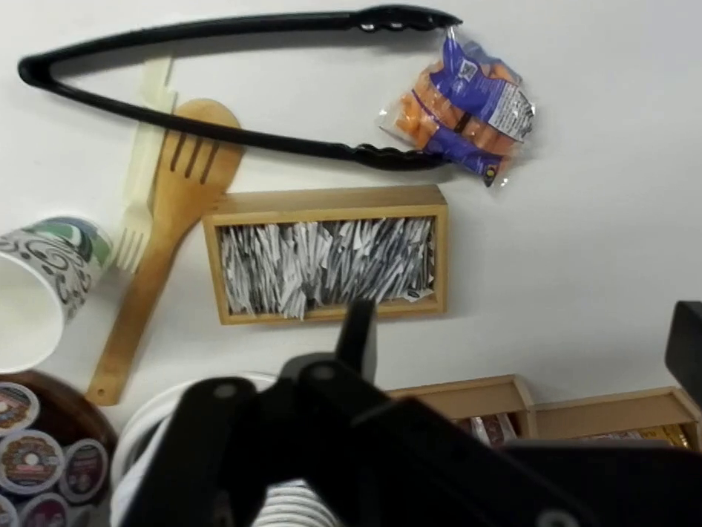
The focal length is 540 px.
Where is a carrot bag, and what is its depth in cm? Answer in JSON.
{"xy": [462, 116], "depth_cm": 41.5}
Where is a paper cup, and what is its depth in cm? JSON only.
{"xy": [17, 279], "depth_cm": 38.3}
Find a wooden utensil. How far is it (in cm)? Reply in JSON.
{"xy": [198, 162], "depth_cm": 43.2}
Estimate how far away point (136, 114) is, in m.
0.41
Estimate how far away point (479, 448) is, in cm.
8.7
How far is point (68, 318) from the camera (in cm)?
36.2
